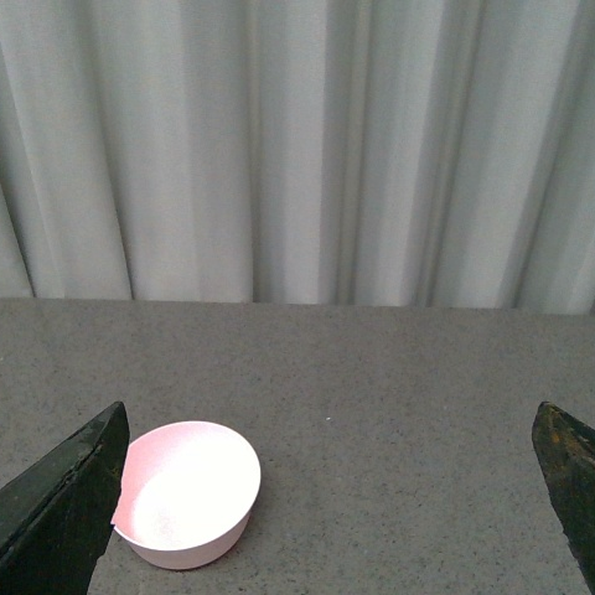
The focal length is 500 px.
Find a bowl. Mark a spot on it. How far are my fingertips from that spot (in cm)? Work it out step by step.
Where the fingertips would meet: pixel (319, 414), depth ≈ 10.0 cm
Bowl: pixel (190, 482), depth ≈ 43.8 cm
Ahead = object depth - fingertip depth = 43.8 - 10.0 = 33.8 cm
Right of the fingertips ≈ -8.8 cm
Down from the fingertips ≈ 13.7 cm
Total distance = sqrt(ahead^2 + right^2 + down^2) = sqrt(33.8^2 + (-8.8)^2 + 13.7^2) = 37.5 cm
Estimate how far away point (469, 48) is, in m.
0.568
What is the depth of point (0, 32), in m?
0.515
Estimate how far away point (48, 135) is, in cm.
57.8
